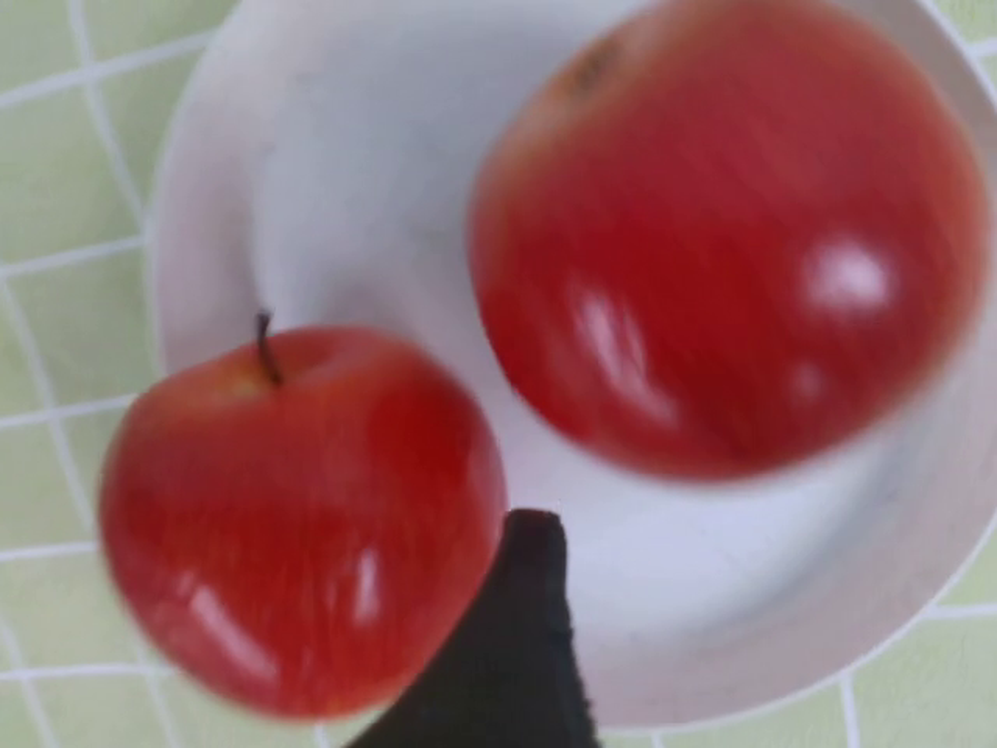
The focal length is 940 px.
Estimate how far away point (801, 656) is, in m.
0.214
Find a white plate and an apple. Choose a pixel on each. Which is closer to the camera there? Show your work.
White plate: pixel (337, 123), depth ≈ 21.5 cm
Apple: pixel (728, 225), depth ≈ 13.7 cm
Depths: 13.7 < 21.5
Closer: apple
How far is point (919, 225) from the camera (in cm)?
13.8
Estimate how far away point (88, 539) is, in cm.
27.8
